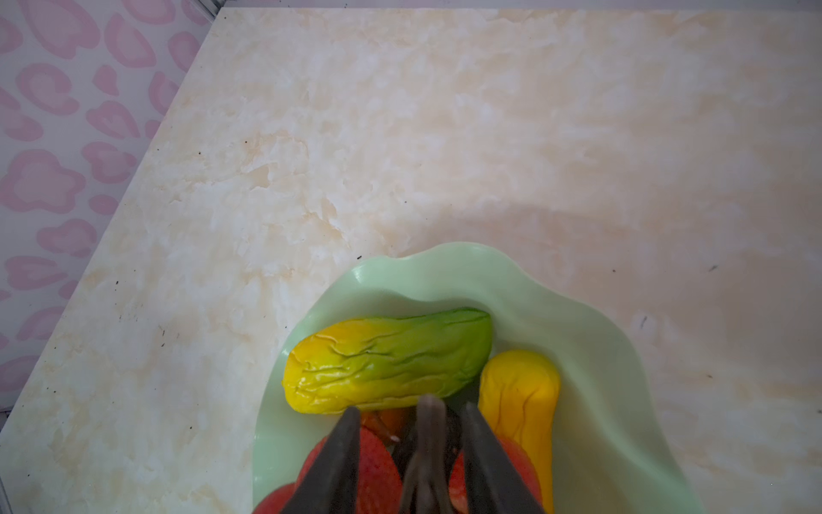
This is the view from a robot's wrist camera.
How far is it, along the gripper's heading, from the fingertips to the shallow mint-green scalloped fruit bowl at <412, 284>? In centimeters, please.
9.7 cm
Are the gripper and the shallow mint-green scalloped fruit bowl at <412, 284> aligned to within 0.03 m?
Yes
